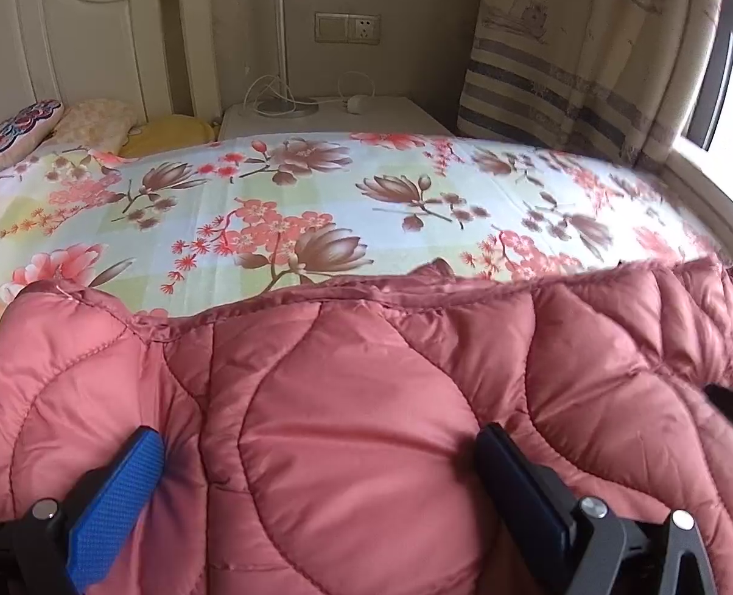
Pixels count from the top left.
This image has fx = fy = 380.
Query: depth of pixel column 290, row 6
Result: 74.3 cm
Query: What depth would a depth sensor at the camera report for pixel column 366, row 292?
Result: 14.7 cm
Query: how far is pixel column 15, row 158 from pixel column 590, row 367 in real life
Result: 90.0 cm
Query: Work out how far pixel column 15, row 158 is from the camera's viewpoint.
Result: 46.1 cm
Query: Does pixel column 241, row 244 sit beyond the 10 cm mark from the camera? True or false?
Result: True
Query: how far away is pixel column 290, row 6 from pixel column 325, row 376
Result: 101.8 cm
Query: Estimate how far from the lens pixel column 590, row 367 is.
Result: 12.5 cm
